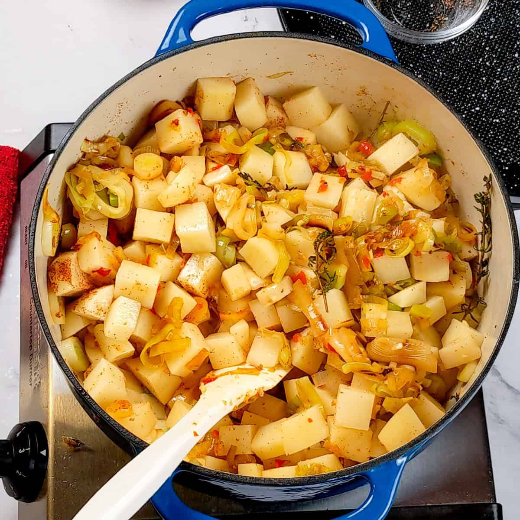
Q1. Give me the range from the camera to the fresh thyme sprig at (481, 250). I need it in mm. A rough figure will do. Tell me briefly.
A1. Estimated at 564 millimetres.

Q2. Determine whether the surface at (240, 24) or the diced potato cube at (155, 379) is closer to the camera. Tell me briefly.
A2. The diced potato cube at (155, 379) is the nearer one.

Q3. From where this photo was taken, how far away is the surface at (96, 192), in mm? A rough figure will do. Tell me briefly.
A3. 545 millimetres or so.

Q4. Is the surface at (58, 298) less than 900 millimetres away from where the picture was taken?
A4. yes

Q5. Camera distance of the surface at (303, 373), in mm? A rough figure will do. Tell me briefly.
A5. 566 millimetres, roughly.

